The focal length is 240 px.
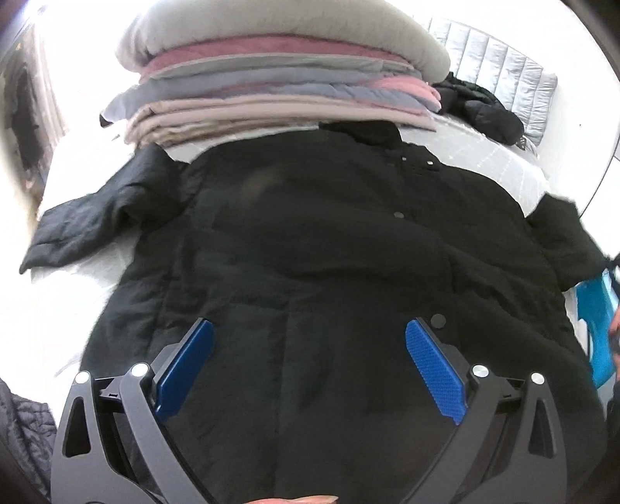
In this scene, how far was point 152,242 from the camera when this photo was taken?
23.4cm

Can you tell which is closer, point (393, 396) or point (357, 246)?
point (393, 396)

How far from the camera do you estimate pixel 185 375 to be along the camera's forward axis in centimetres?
7.6

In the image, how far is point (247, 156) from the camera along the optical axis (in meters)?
0.347

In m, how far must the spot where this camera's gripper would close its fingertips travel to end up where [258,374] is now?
0.074

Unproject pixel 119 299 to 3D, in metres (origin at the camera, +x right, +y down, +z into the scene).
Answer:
(-0.192, 0.047, 0.182)

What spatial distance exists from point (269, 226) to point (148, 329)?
0.161 meters

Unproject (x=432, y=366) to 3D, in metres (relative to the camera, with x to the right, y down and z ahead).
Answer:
(0.050, 0.045, 0.080)

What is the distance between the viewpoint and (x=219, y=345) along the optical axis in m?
0.173

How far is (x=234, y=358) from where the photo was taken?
16.8 cm

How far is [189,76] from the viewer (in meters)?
0.390

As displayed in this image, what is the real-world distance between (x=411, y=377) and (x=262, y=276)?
6.27 inches

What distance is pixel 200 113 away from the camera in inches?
16.99

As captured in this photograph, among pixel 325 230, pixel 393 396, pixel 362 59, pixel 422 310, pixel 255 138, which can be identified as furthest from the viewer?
pixel 362 59

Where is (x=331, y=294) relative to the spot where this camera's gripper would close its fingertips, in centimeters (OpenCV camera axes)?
(2.1, 0.2, 8.1)

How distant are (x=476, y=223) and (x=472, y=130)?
826 millimetres

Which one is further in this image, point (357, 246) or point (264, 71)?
point (264, 71)

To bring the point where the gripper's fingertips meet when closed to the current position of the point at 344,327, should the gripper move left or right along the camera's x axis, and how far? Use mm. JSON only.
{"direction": "right", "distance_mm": 30}

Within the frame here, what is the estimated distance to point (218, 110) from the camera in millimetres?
442

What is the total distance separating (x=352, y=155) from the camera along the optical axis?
1.165ft

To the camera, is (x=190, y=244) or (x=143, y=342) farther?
(x=190, y=244)

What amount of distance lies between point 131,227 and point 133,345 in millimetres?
158

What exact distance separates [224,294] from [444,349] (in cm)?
18.0

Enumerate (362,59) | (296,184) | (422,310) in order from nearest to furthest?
(422,310), (296,184), (362,59)

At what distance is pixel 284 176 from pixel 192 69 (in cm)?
39.2

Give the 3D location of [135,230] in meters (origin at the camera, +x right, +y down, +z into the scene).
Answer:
(-0.233, -0.031, 0.259)

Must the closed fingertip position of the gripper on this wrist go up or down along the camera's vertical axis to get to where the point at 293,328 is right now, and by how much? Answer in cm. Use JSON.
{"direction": "down", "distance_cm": 2.7}
